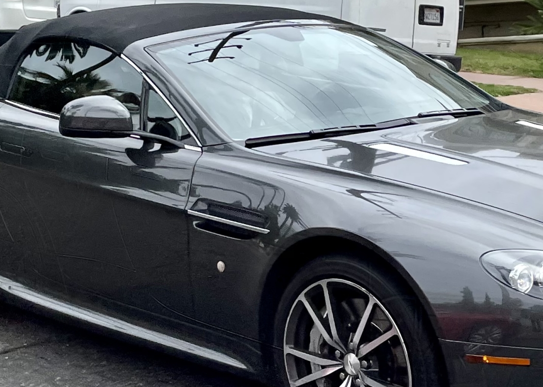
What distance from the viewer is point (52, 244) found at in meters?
5.19

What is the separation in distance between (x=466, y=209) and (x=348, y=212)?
1.25ft

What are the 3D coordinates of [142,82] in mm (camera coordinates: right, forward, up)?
(-509, 5019, 438)

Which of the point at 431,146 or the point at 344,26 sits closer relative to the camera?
the point at 431,146

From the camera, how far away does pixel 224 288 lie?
4440 mm

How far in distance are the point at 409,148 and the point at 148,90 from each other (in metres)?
1.09

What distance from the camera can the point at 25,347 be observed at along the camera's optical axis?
5.63 m

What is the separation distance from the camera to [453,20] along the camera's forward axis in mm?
15603

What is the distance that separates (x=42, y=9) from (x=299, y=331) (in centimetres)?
1617

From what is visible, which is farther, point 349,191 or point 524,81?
point 524,81

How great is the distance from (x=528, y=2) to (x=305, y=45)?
1954cm

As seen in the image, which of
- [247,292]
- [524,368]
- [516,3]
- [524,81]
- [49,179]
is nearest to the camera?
[524,368]

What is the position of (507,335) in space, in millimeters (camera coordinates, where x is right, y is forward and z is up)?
(690, 3652, -417)

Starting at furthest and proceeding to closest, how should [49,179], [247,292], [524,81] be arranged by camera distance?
[524,81] > [49,179] > [247,292]

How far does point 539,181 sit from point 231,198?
42.0 inches

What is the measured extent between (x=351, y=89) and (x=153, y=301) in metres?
1.23

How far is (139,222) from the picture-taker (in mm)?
4755

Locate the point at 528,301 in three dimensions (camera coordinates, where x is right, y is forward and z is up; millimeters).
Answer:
(753, 3656, -317)

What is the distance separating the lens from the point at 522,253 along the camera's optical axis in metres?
3.76

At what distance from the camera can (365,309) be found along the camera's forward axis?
4.00m

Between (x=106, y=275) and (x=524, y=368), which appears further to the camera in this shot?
(x=106, y=275)

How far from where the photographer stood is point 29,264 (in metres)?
5.33

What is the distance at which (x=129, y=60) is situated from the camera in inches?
201
